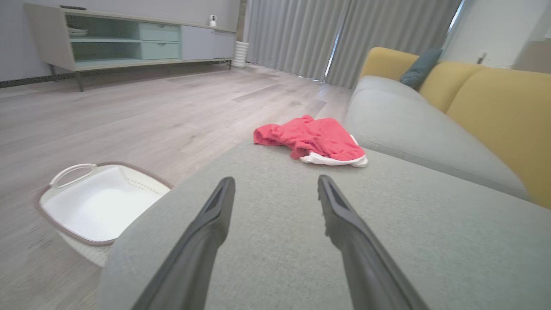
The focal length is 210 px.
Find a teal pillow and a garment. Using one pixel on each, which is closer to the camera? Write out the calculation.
Teal pillow: at (419, 66), depth ≈ 206.7 cm
Garment: at (316, 137), depth ≈ 40.1 cm
Comparison: 40.1 < 206.7
Closer to the camera: garment
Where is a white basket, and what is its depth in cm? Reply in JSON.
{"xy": [141, 190], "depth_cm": 62.8}
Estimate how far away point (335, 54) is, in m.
3.423
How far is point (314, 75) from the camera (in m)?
3.679
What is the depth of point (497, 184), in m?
0.578
